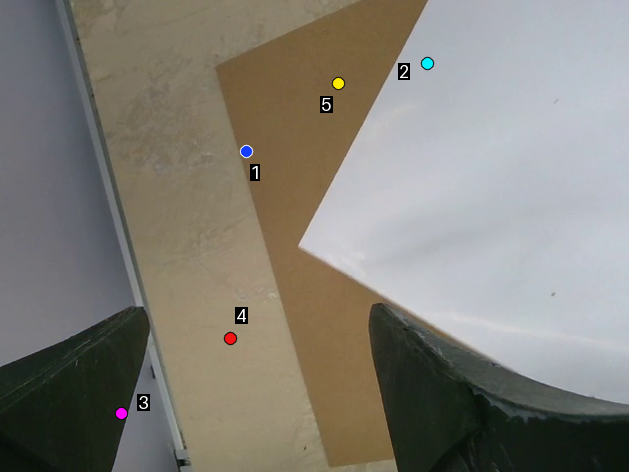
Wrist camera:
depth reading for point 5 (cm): 39.0
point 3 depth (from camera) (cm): 11.6
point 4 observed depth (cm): 42.3
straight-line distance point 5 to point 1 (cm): 10.8
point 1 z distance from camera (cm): 41.2
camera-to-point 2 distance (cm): 37.3
